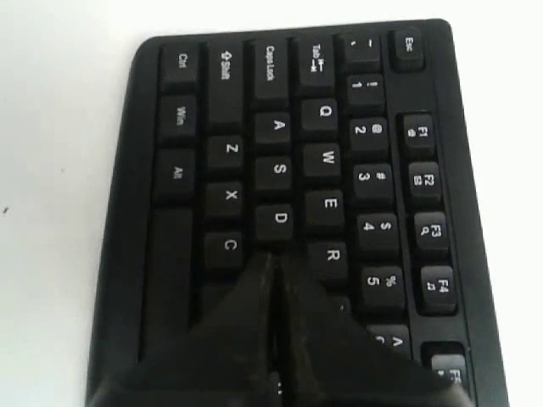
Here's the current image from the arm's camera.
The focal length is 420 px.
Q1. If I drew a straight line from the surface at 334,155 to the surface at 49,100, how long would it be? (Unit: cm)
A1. 13.3 cm

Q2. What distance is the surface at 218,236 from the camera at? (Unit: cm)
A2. 15.3 cm

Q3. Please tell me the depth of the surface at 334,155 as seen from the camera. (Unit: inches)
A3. 6.2 in

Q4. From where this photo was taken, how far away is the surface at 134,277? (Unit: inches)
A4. 6.1 in

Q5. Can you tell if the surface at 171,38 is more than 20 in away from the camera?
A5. No

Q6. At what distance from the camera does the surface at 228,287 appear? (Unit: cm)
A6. 14.8 cm

